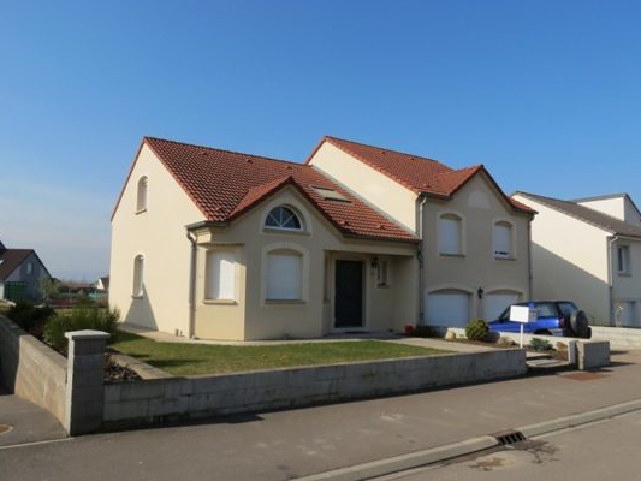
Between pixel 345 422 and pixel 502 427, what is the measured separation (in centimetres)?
238

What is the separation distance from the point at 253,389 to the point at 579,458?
15.5ft

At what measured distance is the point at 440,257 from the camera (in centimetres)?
2020

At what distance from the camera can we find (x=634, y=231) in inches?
1216

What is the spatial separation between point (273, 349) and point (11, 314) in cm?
1067

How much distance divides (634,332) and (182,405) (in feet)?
60.9

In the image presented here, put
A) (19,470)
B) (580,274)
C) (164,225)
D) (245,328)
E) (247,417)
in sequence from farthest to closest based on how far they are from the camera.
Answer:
(580,274) > (164,225) > (245,328) > (247,417) > (19,470)

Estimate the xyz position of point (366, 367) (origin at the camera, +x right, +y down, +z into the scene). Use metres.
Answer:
(0.85, 2.35, 10.16)

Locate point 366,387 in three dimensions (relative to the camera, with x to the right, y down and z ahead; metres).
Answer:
(0.84, 2.73, 10.15)

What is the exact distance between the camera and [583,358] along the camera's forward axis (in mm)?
14594

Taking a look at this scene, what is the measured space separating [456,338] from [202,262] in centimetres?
812

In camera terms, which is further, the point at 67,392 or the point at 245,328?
the point at 245,328

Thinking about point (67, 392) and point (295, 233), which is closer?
point (67, 392)

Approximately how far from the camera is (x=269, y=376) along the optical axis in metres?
8.94

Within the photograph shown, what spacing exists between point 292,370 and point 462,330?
9558 millimetres

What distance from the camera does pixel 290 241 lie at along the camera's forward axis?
1614cm

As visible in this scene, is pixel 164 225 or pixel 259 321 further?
pixel 164 225

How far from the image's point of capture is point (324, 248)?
55.3 ft

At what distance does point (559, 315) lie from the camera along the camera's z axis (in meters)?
17.8

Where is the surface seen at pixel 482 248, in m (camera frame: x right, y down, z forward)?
(6.42, 0.31, 21.71)

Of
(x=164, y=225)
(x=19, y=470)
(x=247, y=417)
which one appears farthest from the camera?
(x=164, y=225)

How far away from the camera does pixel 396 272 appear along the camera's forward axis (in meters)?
19.9

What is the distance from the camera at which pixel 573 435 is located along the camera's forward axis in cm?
815
